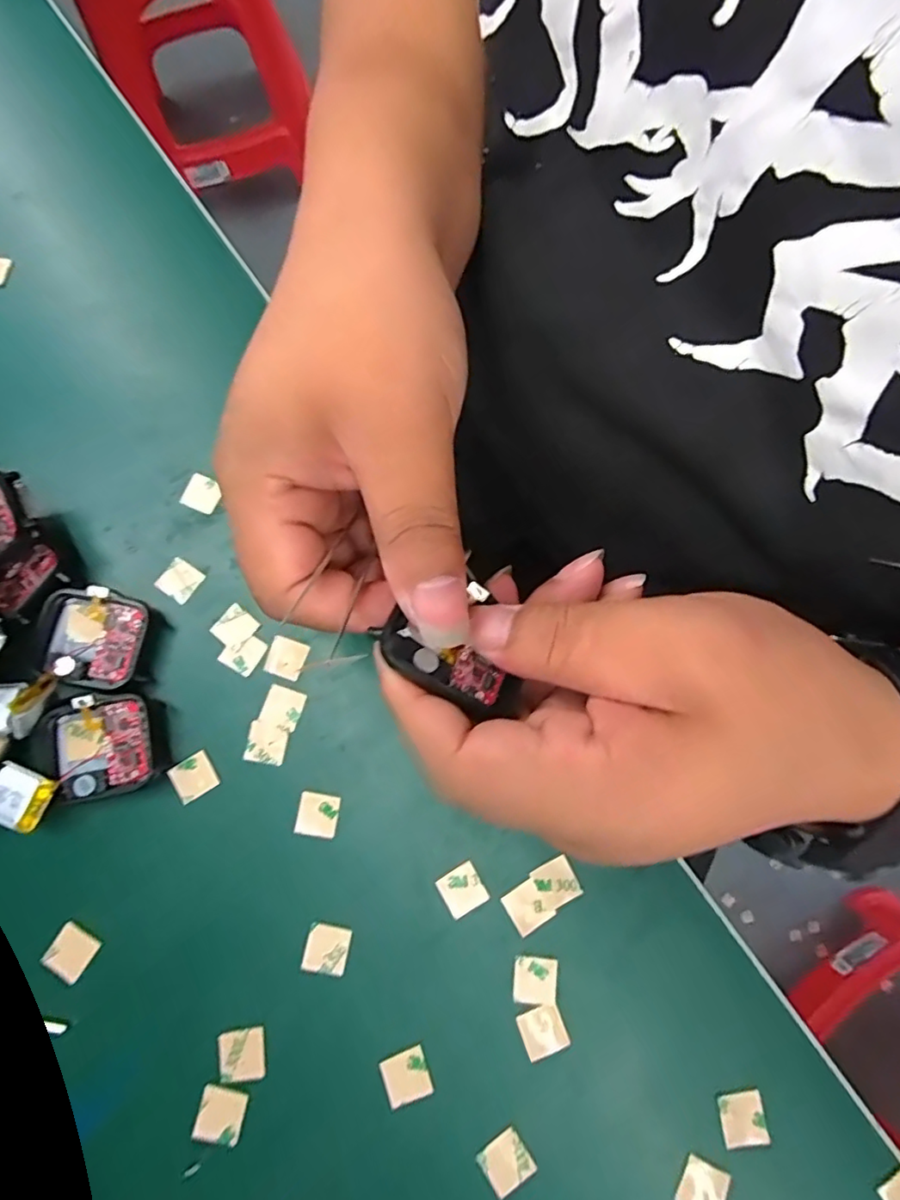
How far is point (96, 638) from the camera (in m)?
0.229
